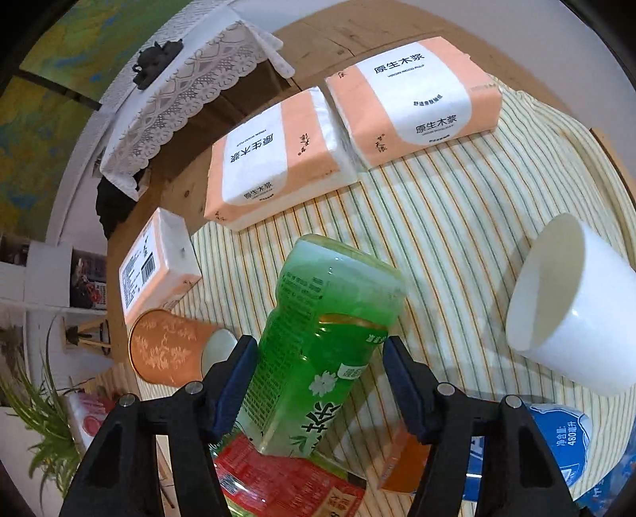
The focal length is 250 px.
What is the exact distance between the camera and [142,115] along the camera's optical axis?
489mm

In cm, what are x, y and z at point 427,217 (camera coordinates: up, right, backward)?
(3.8, 7.2, -14.8)

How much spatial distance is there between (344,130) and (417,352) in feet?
0.50

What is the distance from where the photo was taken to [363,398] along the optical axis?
14.8 centimetres

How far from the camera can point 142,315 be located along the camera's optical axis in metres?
0.17

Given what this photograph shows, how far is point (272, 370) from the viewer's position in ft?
0.34

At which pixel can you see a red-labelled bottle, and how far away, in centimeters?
(286, 481), 9.7 centimeters

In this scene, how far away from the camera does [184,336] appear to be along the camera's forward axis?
0.505 feet

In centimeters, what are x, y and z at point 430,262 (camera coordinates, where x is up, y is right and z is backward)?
(0.9, 7.1, -14.5)

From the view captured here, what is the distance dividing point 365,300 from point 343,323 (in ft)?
0.04

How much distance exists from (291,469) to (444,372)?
0.357 feet

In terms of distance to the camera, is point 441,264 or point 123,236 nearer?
point 441,264

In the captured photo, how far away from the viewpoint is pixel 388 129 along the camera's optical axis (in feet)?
0.41

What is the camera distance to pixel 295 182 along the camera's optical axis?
0.501 ft

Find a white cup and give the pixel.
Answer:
(572,314)

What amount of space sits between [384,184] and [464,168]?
0.06 meters

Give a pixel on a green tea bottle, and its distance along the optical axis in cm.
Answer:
(318, 342), 9.8 cm

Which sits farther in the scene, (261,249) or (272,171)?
(261,249)

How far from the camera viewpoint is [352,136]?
0.439 feet

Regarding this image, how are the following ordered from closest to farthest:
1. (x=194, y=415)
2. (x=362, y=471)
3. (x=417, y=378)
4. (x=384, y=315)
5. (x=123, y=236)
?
(x=194, y=415) < (x=417, y=378) < (x=384, y=315) < (x=362, y=471) < (x=123, y=236)
